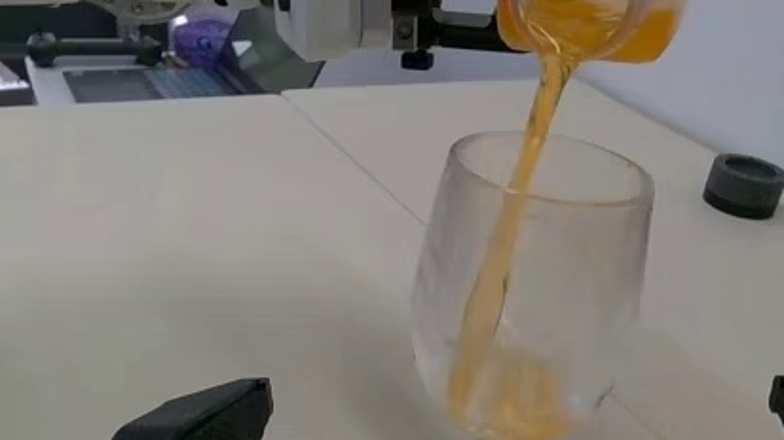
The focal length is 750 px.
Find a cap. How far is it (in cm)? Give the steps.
Pixel: (746, 184)
Endpoints: (709, 174), (779, 198)
Size in the image = √((779 - 709)² + (198 - 174)²) = 74 px
Real size ≈ 6.1 cm
Distance from the camera = focal length × real size / size in the image = 750 × 6.1 / 74 = 61.8 cm
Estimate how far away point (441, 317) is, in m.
0.222
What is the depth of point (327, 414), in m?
0.357
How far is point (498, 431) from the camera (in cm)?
23.2
